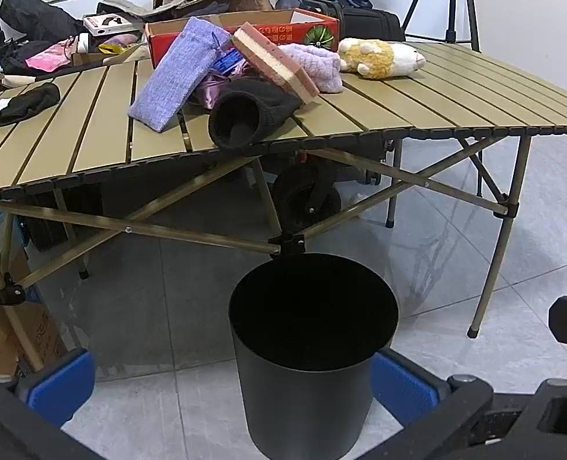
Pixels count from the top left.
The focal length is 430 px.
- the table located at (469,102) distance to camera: 21 in
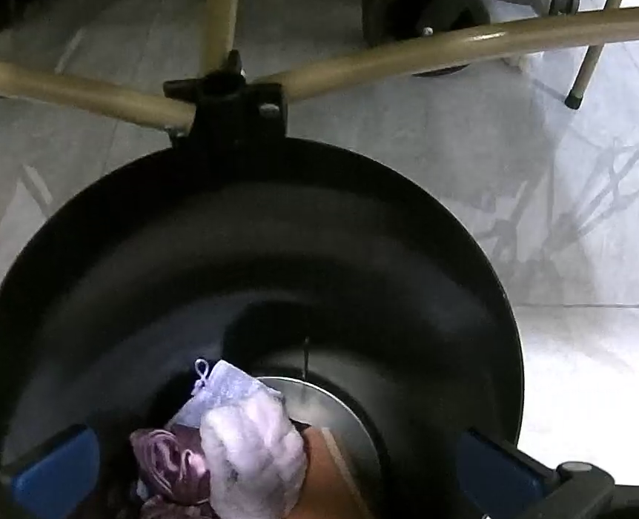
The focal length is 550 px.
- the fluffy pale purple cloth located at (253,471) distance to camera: 13 in
